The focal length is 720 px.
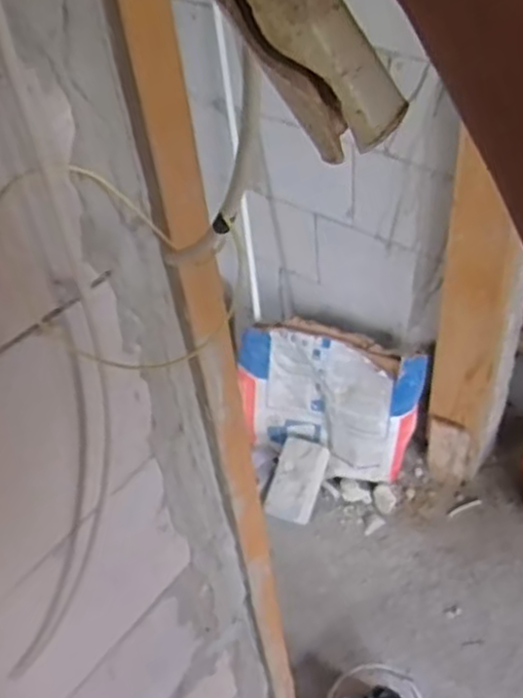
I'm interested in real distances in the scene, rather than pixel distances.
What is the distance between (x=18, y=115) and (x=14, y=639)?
1.367 ft

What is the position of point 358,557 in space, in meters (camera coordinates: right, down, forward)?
(0.225, 0.477, 1.613)

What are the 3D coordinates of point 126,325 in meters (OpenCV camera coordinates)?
(-0.104, -0.017, 0.585)

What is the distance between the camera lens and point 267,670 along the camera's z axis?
1110 millimetres

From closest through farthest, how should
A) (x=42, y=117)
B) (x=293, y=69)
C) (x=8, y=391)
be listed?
1. (x=293, y=69)
2. (x=42, y=117)
3. (x=8, y=391)

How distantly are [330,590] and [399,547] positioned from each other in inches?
7.59

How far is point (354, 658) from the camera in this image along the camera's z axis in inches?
55.16

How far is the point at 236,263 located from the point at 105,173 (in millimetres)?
1140

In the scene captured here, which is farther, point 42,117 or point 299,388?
point 299,388

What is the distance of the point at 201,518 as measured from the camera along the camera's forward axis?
77.8 cm

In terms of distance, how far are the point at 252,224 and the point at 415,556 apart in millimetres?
853

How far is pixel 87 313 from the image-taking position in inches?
21.38

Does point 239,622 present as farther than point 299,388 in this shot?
No

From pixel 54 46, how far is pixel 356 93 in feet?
0.956

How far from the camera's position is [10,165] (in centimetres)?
44.9

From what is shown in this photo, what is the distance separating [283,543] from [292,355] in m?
0.428

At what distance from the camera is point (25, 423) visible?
538mm

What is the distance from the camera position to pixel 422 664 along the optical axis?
1.401m

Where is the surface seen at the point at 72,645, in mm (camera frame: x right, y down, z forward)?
(-174, 277, 676)

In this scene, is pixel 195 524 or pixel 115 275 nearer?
pixel 115 275

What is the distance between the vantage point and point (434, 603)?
4.947ft

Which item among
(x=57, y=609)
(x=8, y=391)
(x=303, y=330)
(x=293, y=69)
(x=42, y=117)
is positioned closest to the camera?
(x=293, y=69)

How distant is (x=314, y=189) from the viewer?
5.182 feet
